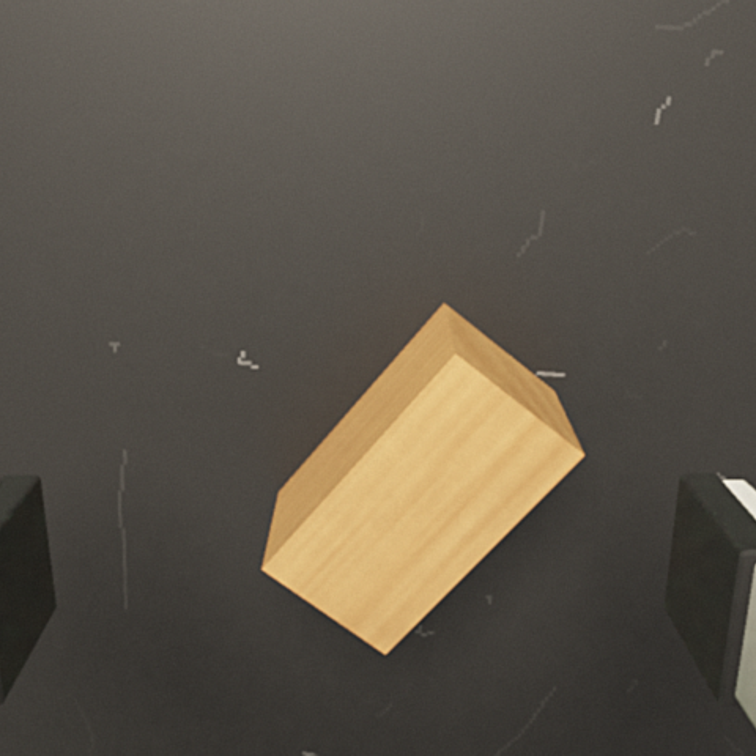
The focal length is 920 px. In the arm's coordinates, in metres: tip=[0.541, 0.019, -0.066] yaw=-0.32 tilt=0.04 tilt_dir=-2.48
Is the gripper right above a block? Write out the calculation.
Block: at (419, 481)
Going straight down, the gripper lands at: (360, 498)
Error right in the picture ≈ 0.011 m
Error up in the picture ≈ 0.004 m
Picture right, in the arm's axes = (cos(yaw), sin(yaw)) = (cos(-0.32), sin(-0.32)) = (0.949, -0.315)
Picture up, in the arm's axes = (-sin(yaw), cos(yaw)) = (0.315, 0.949)
Move = error right · picture right + error up · picture up = 0.011 · (0.949, -0.315) + 0.004 · (0.315, 0.949) = (0.012, 0.000) m
Goal = tip + move = (0.541, 0.019) + (0.012, 0.000) = (0.553, 0.019) m
Distance to move = √(0.012² + 0.000²) = 0.012 m
Lined up (within 0.02 m)? 0.012 < 0.02, so yes
